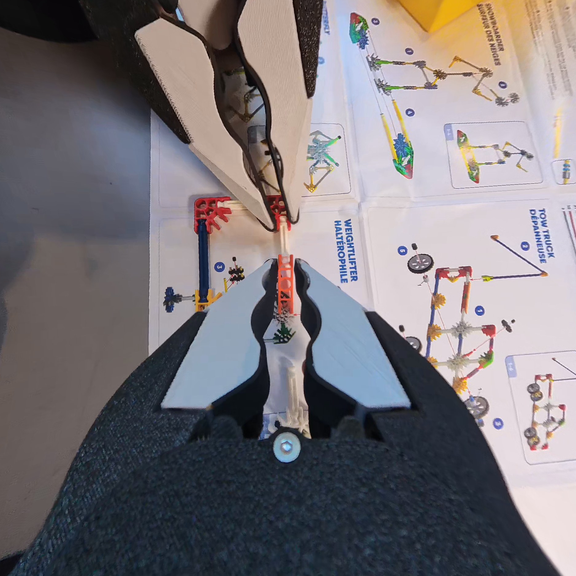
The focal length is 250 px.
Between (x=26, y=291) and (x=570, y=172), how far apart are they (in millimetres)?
387

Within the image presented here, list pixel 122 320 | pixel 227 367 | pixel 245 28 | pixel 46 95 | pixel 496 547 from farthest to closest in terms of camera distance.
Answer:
pixel 46 95 → pixel 122 320 → pixel 245 28 → pixel 227 367 → pixel 496 547

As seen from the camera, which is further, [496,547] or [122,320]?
[122,320]

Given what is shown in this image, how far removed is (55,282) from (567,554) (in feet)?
1.152

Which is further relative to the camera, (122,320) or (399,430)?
(122,320)

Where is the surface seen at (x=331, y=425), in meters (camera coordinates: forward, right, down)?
(0.080, 0.014, 0.044)

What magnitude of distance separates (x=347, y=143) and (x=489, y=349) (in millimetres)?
173

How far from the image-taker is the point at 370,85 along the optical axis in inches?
7.42

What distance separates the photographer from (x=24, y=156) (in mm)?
169

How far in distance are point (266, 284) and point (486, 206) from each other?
17.6cm

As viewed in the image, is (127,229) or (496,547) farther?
(127,229)

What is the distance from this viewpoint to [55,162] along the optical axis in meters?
0.169

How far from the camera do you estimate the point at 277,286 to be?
16.3 cm

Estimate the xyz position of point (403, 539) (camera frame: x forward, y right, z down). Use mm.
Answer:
(40, 19, 41)

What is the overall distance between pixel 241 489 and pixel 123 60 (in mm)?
155

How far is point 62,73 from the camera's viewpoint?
0.180 meters

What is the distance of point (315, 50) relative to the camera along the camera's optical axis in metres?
0.108

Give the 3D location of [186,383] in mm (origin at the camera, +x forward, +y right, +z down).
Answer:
(69, -28, 27)

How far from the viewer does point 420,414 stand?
0.062 m

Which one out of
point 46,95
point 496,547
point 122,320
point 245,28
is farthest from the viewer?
point 46,95

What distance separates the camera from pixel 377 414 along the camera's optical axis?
0.062m

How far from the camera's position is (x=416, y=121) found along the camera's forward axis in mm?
185

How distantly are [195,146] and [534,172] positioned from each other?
238mm
